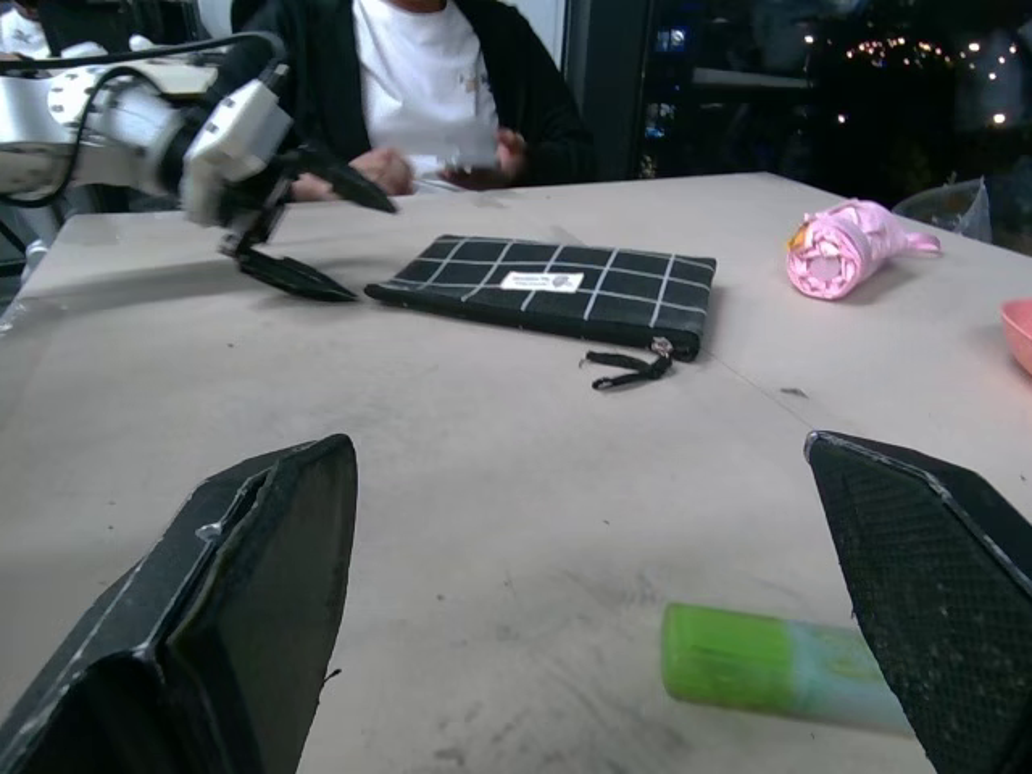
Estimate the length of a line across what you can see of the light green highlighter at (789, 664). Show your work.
Real span ~ 2.9 cm
Endpoints: (781, 715), (796, 623)
Span in the image = sqrt((796 - 781)**2 + (715 - 623)**2) = 93 px
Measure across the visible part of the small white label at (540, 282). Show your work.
Real span ~ 5.3 cm
Endpoints: (502, 282), (581, 282)
Span in the image = 581 - 502 = 79 px
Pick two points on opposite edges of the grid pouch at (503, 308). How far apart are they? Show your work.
Real span ~ 21.8 cm
Endpoints: (369, 296), (703, 328)
Span in the image = sqrt((703 - 369)**2 + (328 - 296)**2) = 336 px
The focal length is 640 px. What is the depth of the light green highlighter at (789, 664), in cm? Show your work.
Distance = focal length * real span / span in the image = 640 * 2.9 / 93 = 20.0 cm
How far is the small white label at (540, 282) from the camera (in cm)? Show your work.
Distance = focal length * real span / span in the image = 640 * 5.3 / 79 = 42.9 cm
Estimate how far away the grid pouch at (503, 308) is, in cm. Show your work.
Distance = focal length * real span / span in the image = 640 * 21.8 / 336 = 41.5 cm
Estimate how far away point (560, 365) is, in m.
0.361
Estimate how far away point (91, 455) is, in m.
0.280
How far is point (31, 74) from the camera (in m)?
0.365
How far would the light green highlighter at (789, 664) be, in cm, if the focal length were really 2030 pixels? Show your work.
Distance = focal length * real span / span in the image = 2030 * 2.9 / 93 = 63.3 cm
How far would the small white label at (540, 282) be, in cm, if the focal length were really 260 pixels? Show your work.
Distance = focal length * real span / span in the image = 260 * 5.3 / 79 = 17.4 cm
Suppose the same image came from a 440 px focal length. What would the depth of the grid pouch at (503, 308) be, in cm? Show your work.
Distance = focal length * real span / span in the image = 440 * 21.8 / 336 = 28.5 cm
